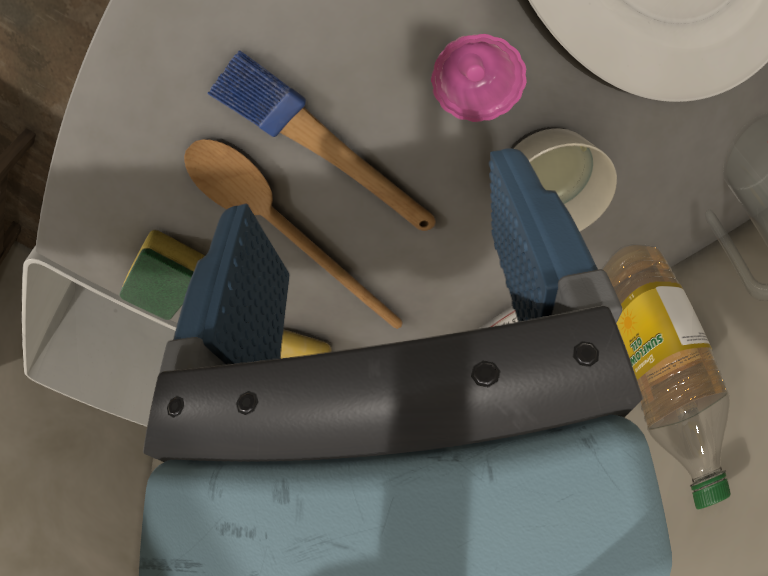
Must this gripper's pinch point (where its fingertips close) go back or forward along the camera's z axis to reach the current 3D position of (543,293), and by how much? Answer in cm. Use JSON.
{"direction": "back", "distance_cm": 4.9}

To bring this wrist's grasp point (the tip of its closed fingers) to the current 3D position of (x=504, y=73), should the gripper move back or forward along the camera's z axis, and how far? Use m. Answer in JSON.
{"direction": "forward", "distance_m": 0.092}

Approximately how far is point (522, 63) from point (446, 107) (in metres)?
0.055

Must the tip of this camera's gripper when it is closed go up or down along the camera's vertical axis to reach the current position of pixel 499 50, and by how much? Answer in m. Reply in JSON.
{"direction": "up", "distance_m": 0.126}

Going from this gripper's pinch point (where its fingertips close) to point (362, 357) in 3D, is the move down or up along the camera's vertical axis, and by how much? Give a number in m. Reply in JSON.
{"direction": "down", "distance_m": 0.036}

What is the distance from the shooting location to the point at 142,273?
32.3 cm

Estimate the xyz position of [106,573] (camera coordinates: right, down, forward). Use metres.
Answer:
(-1.191, 1.225, 1.068)

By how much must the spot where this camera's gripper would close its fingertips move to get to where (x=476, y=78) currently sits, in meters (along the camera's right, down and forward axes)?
(0.060, -0.107, 0.087)

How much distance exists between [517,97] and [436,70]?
5.5cm

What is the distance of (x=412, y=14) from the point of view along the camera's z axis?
0.198 metres

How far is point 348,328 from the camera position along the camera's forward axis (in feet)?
1.531

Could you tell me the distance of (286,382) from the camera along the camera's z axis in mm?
69

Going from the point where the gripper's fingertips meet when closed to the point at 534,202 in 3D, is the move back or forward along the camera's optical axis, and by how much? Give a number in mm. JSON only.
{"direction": "back", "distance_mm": 38}

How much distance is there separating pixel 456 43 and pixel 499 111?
55mm

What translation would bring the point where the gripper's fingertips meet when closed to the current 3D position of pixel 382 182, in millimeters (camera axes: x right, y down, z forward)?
(1, -57, 162)

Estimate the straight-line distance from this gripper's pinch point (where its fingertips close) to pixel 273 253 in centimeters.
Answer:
3.8

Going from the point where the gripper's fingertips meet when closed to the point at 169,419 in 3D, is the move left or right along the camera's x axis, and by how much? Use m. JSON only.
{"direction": "left", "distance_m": 0.041}

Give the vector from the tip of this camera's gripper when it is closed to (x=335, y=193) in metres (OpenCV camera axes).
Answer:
(-0.037, -0.053, 0.179)

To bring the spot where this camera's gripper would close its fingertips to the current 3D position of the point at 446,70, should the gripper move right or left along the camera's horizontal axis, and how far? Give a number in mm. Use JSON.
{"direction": "right", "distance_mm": 43}

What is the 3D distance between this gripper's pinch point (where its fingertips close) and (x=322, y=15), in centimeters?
16.0
